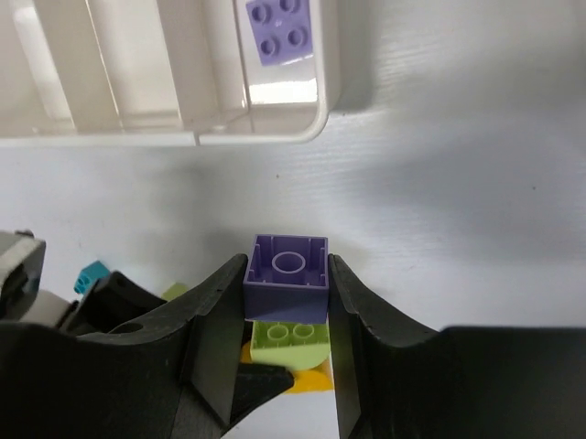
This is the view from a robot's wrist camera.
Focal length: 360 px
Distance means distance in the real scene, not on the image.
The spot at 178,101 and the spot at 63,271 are 0.291 m apart.
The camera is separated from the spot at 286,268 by 0.149 m.
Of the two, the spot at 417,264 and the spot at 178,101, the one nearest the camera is the spot at 178,101.
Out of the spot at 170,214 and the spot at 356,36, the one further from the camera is the spot at 170,214.
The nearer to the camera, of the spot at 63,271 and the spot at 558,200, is the spot at 558,200.
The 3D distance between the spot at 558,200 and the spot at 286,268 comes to 0.149 m.
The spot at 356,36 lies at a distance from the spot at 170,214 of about 0.194 m.
